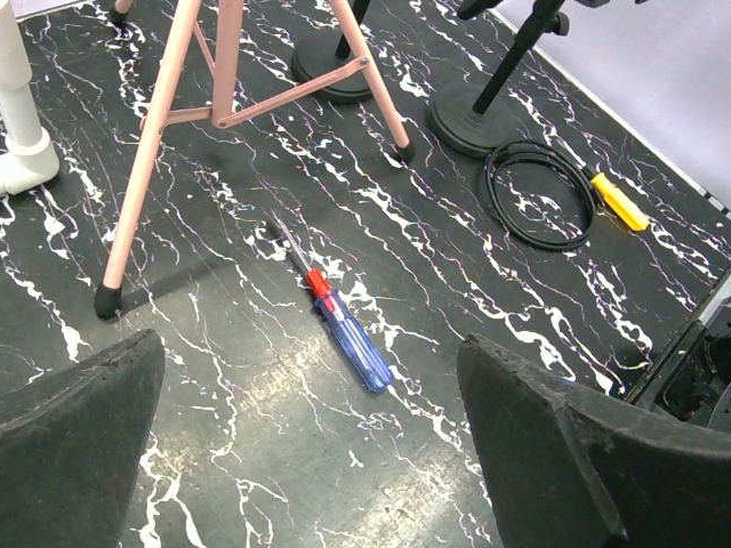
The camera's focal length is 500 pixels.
Prompt: In this picture, how far from the camera is pixel x=424, y=57, in cm?
Response: About 66.3 centimeters from the camera.

Prompt: between pixel x=394, y=152 and pixel x=182, y=311 which is further from camera
Response: Pixel x=394, y=152, it's more distant.

Prompt: Would you say pixel x=467, y=267 sits under 100 centimeters away from the camera? Return a boolean.
Response: true

Prompt: How far does pixel x=424, y=57 sit from pixel x=456, y=510, in cm?
Response: Best guess: 54.3 centimeters.

